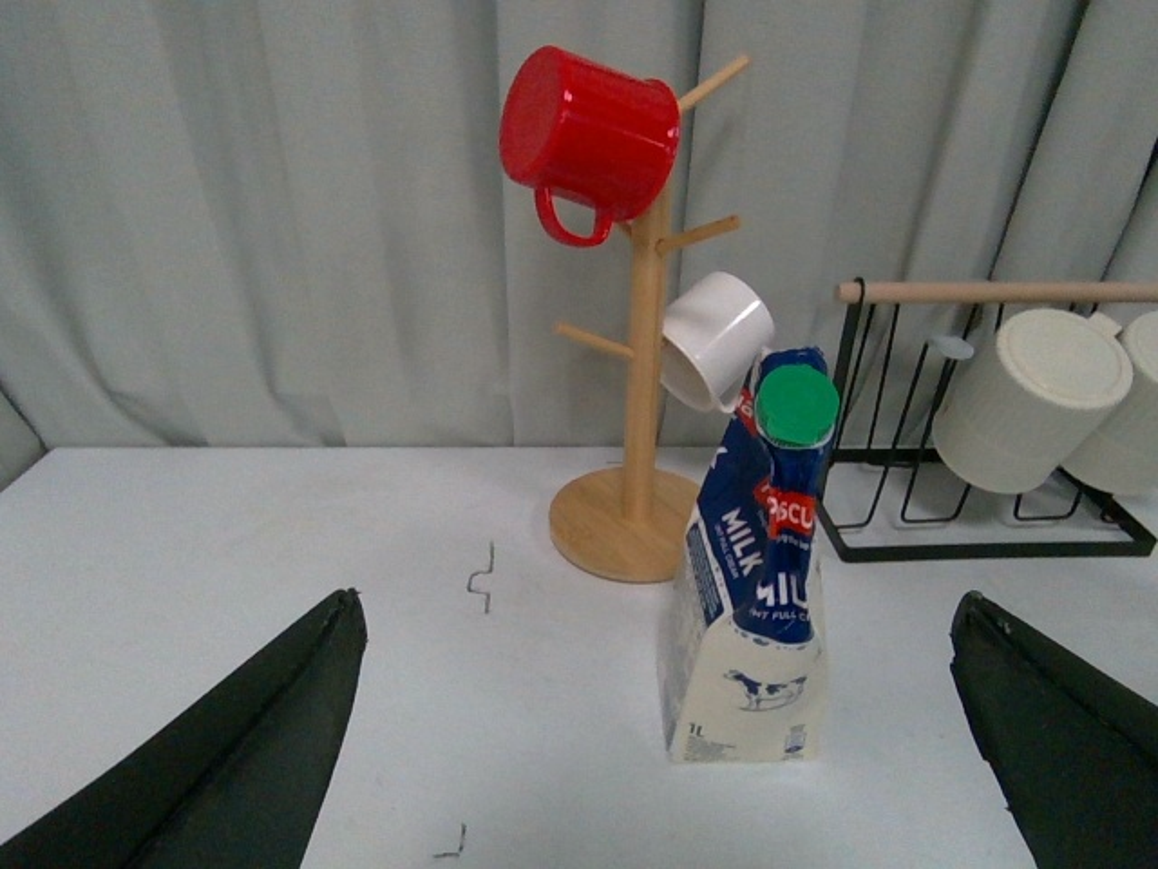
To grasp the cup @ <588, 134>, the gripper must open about 91 millimetres.
